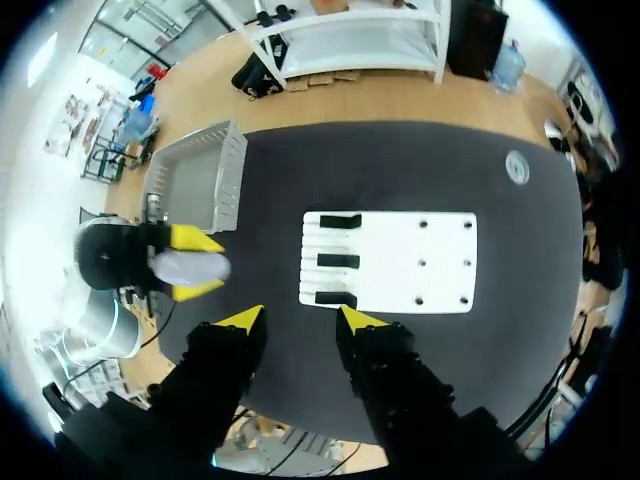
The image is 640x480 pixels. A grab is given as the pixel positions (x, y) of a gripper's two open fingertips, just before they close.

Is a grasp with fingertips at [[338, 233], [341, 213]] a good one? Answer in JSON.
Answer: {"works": true}

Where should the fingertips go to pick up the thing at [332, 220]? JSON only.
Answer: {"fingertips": [[342, 211], [342, 235]]}

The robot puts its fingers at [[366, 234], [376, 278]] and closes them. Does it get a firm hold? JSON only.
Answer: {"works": false, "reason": "slips"}

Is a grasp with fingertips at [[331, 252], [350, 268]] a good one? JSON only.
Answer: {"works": false, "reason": "too_narrow"}

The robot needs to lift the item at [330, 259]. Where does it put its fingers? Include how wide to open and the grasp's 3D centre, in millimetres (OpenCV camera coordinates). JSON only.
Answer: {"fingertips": [[339, 273], [341, 248]], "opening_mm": 40, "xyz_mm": [52, 43, 328]}

